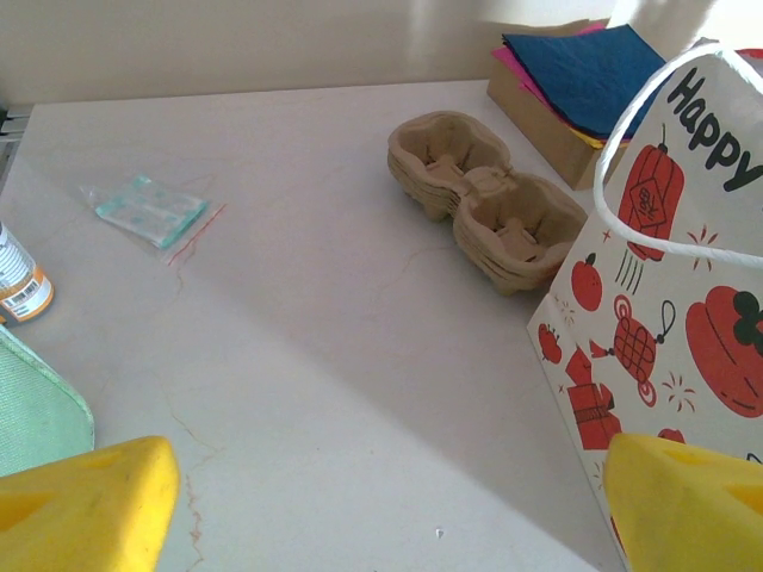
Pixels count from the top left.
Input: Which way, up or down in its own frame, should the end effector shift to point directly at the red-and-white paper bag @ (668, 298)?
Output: Move down.
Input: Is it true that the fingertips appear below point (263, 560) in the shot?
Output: No.
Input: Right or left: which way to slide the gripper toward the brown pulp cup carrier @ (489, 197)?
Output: That's right.
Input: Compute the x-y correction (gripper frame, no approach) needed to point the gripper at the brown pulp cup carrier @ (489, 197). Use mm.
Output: It's 92 millimetres to the right and 39 millimetres down.
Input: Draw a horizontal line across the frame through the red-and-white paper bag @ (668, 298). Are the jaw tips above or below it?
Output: In the frame, the jaw tips are below the red-and-white paper bag @ (668, 298).
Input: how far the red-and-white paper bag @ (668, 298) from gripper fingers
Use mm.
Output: Looks like 208 millimetres.
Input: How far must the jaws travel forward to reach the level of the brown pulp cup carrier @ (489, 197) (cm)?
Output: 34.7 centimetres along the approach axis.
